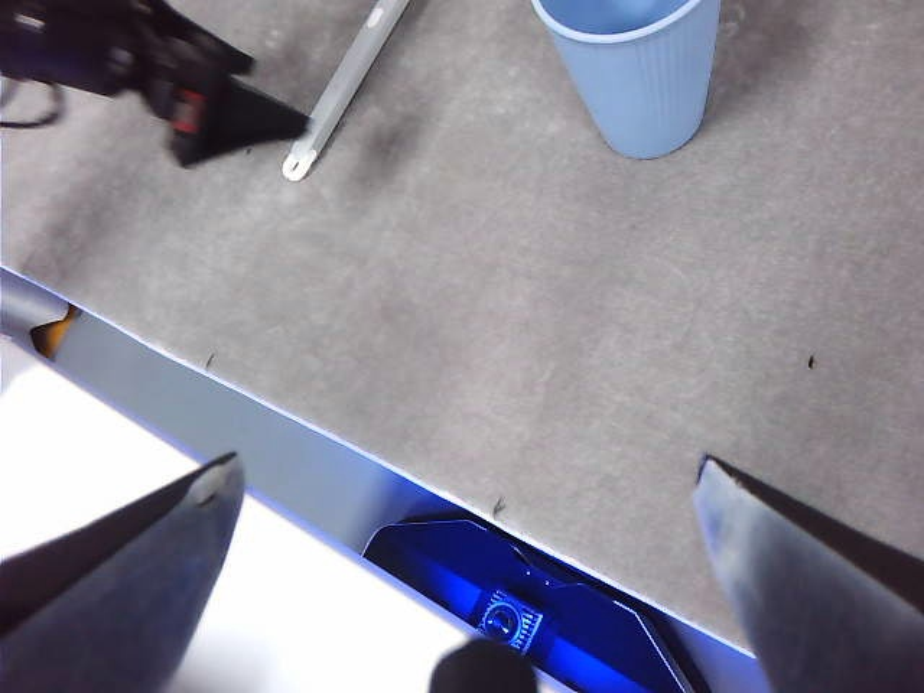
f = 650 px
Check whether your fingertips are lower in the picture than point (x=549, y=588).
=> Nope.
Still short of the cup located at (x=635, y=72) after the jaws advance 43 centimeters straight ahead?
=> Nope.
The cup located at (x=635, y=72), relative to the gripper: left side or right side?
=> Right.
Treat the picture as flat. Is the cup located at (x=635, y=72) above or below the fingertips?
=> Above.
